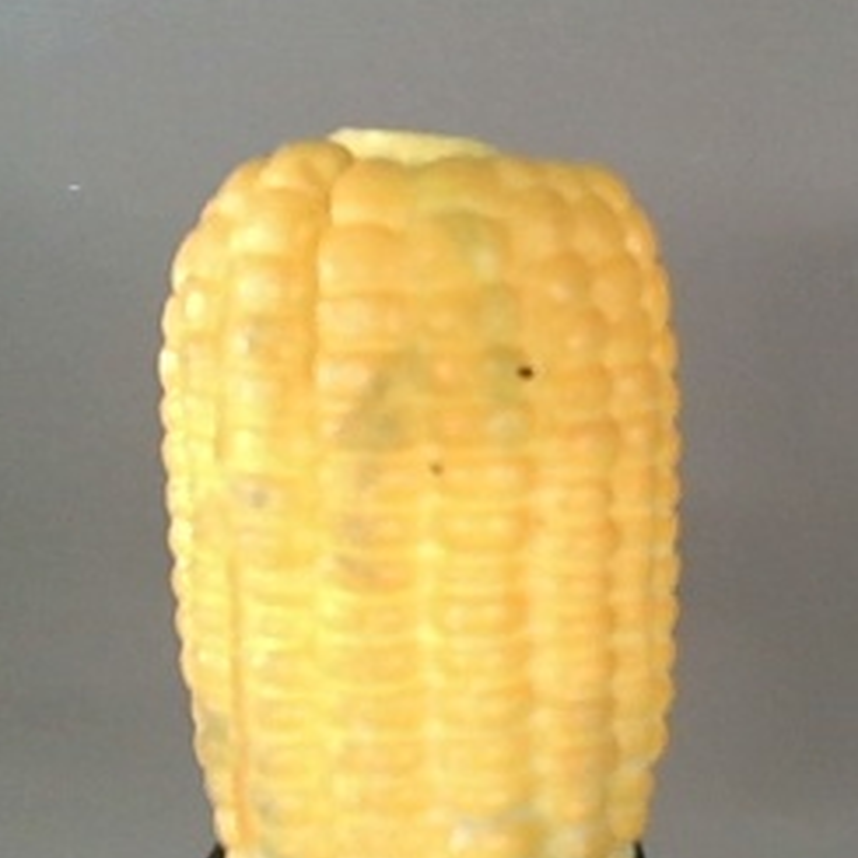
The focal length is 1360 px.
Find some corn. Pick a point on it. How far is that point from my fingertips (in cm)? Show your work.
Where the fingertips would meet: at (448, 852), depth ≈ 16.4 cm
Corn: at (414, 327), depth ≈ 11.1 cm
Ahead = object depth - fingertip depth = 11.1 - 16.4 = -5.3 cm
Right of the fingertips ≈ 0.1 cm
Down from the fingertips ≈ -6.2 cm
Distance = √(ahead² + right² + down²) = √((-5.3)² + 0.1² + (-6.2)²) = 8.2 cm
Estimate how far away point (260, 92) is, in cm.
36.7
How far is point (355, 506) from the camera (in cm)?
11.2
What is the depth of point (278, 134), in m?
0.369
